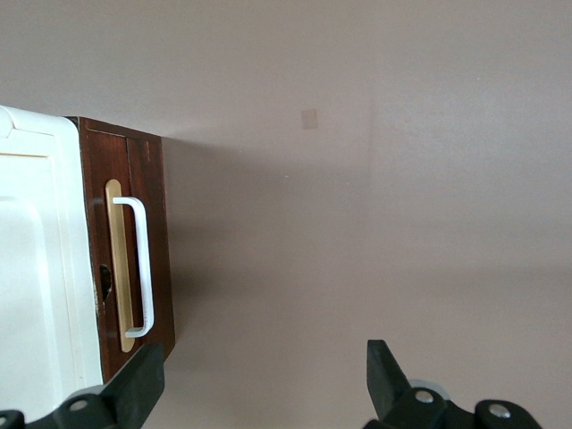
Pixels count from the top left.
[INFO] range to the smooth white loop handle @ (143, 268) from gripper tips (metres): 0.33
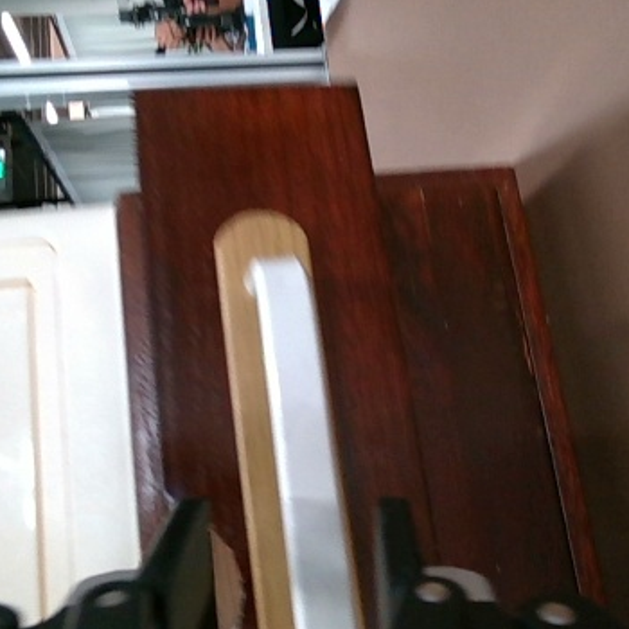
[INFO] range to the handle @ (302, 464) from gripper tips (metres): 0.02
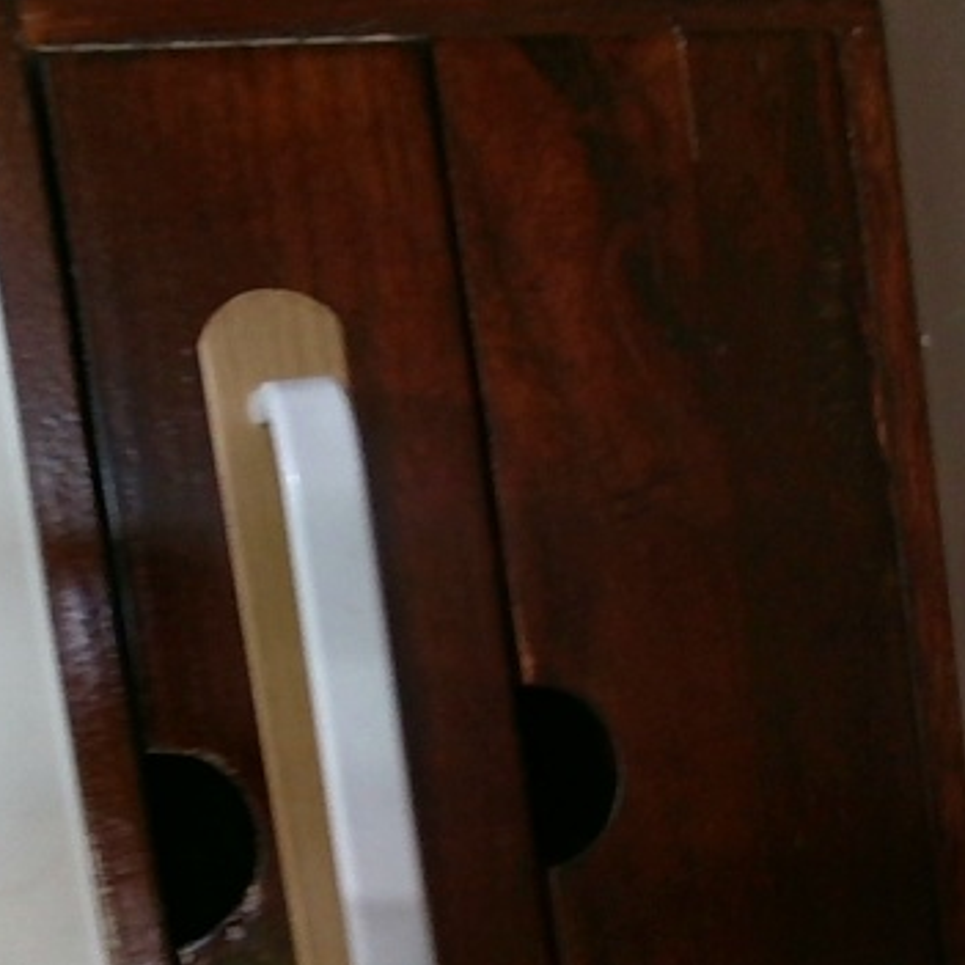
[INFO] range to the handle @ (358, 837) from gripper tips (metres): 0.03
